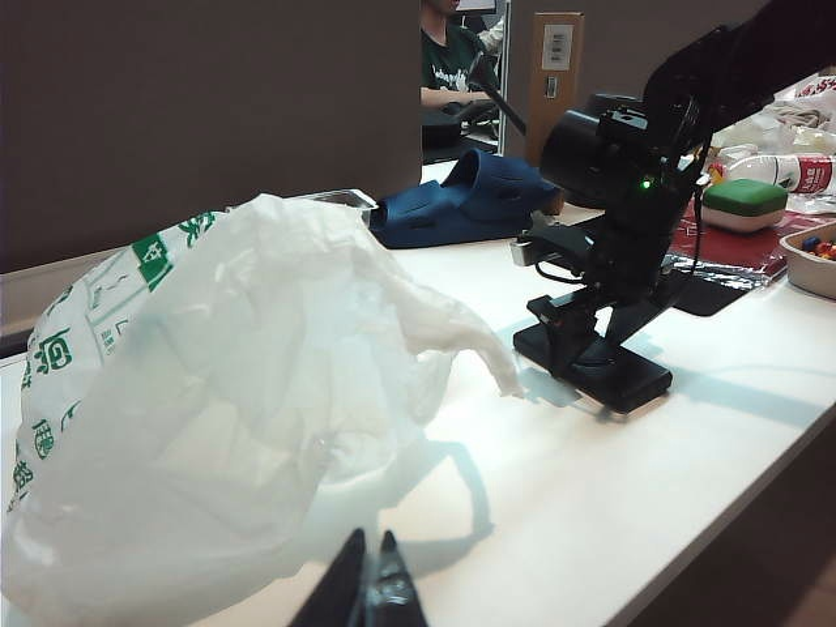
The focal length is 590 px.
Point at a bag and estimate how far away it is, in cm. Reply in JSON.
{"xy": [224, 418], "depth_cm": 31.5}
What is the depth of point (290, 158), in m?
0.851
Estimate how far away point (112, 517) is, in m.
0.285
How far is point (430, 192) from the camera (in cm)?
86.6
